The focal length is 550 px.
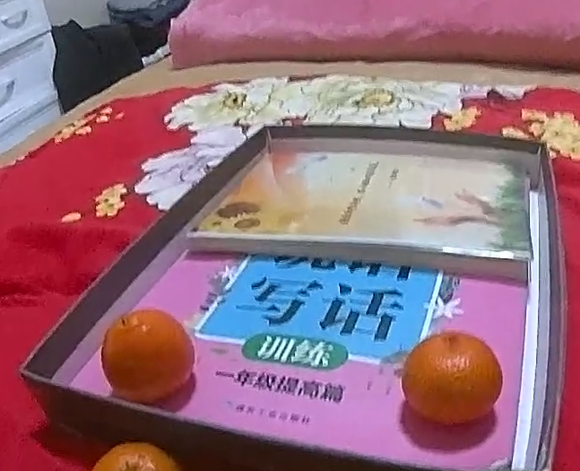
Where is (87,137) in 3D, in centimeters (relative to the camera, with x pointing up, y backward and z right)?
(12.3, -60.2, -22.9)

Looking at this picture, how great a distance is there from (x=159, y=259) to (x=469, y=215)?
0.19 m

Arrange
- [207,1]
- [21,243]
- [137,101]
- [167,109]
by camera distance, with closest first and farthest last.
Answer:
[21,243]
[167,109]
[137,101]
[207,1]

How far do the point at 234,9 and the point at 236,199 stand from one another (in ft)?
1.99

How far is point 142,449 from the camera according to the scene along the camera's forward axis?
18.6cm

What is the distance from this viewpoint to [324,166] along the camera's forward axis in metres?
0.41

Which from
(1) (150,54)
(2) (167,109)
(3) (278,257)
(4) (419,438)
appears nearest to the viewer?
(4) (419,438)

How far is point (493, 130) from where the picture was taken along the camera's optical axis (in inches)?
17.46

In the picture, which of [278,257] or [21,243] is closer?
[278,257]

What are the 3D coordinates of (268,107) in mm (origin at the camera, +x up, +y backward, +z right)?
(133, -556, -22)

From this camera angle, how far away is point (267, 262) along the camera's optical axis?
32.2cm

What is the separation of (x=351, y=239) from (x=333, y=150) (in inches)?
5.80

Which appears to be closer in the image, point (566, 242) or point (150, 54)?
point (566, 242)

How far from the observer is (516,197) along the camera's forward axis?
0.34m

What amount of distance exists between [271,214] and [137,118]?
1.083ft

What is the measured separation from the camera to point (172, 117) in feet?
1.89

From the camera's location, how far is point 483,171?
377 millimetres

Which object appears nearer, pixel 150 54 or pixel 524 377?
pixel 524 377

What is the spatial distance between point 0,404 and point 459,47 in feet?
2.23

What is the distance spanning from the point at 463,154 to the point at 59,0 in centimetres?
211.4

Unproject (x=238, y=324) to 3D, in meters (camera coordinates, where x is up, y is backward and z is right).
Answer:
(-0.045, -0.276, -0.026)

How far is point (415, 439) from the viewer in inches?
7.75

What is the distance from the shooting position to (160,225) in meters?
0.33
